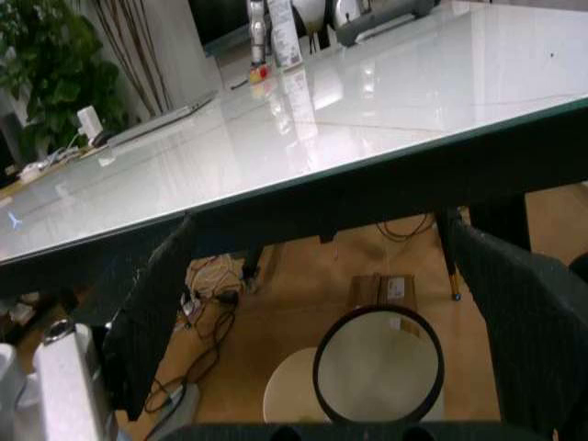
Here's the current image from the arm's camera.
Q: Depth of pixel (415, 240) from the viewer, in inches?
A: Approximately 56.6 inches.
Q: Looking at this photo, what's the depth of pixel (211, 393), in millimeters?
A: Approximately 1187 millimeters.
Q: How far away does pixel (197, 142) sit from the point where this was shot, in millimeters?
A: Approximately 463 millimeters.
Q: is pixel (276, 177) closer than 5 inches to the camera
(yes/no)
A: No.
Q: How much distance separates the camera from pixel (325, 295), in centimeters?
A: Approximately 137.4 centimeters.
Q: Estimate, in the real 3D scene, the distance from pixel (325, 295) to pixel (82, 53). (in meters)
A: Approximately 2.610 meters.
